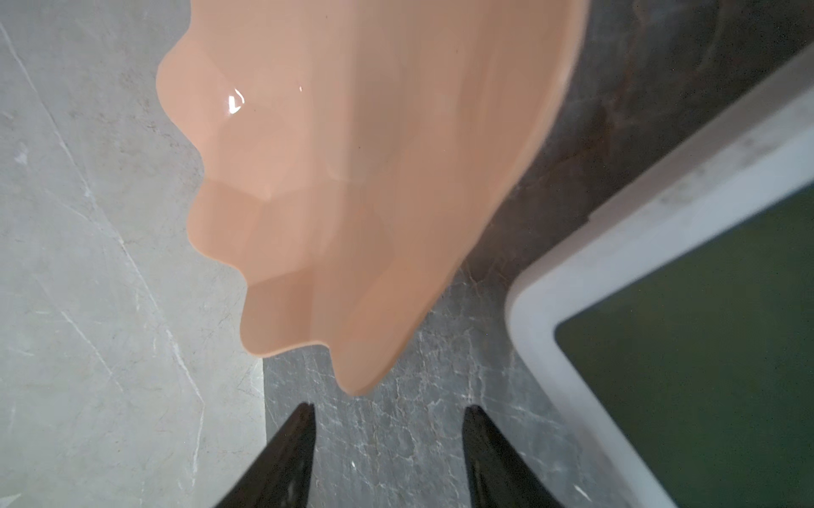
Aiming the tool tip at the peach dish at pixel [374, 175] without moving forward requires zero inches to the left and two inches up.
